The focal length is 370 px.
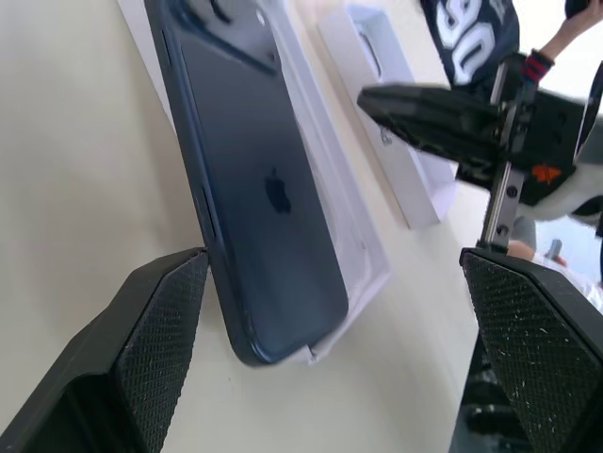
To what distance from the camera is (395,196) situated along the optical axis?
0.317m

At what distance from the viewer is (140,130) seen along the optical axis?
0.141 metres

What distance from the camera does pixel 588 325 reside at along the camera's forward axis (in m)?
0.062

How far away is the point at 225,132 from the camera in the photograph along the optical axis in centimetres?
13.6

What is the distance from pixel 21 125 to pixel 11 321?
0.058m

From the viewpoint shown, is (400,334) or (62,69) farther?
(400,334)

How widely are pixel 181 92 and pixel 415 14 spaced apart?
1.911ft

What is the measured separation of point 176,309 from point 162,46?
0.097m

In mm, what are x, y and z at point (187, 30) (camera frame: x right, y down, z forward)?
(-42, -73, 137)

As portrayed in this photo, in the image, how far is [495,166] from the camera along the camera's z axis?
19.3 centimetres

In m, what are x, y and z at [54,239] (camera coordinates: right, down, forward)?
(-0.073, 0.003, 0.109)

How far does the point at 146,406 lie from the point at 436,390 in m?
0.262

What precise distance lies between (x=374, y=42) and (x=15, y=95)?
1.045 feet

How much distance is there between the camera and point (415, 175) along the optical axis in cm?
30.3

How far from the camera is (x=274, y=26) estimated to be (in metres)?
0.211

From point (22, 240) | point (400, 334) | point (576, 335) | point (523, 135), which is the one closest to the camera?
point (576, 335)

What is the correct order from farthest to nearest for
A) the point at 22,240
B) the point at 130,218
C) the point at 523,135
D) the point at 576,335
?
the point at 523,135, the point at 130,218, the point at 22,240, the point at 576,335

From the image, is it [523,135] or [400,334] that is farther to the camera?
[400,334]

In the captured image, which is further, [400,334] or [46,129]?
[400,334]

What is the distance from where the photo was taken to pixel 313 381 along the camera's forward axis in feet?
0.575

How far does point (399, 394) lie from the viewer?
0.233 m

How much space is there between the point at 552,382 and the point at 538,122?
153mm

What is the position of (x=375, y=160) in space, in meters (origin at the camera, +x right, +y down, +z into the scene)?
(0.061, -0.055, 0.306)
